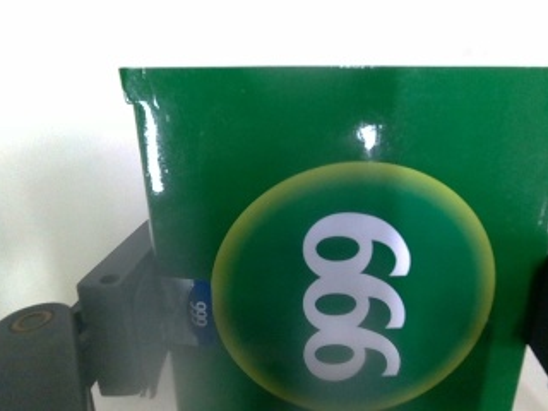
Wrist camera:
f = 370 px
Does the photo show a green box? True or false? True
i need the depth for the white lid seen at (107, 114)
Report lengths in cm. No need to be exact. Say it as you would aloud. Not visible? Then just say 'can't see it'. can't see it
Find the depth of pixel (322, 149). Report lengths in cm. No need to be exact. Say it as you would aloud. Seven centimetres
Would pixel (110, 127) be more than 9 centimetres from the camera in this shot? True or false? True
